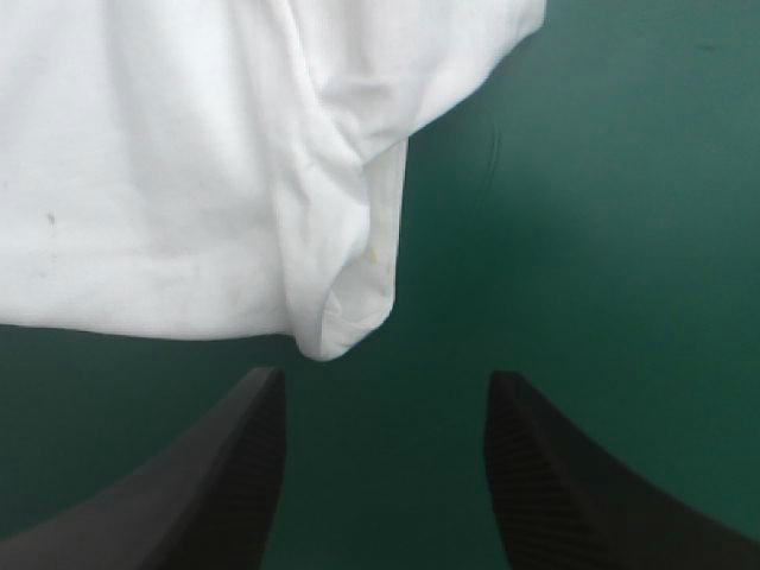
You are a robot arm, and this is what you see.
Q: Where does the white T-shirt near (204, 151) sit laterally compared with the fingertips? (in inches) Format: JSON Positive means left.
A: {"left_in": 1.9}
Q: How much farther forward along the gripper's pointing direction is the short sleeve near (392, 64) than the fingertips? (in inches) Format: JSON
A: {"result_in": 1.3}
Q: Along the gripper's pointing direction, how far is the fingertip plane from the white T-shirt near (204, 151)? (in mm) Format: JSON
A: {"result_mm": 55}
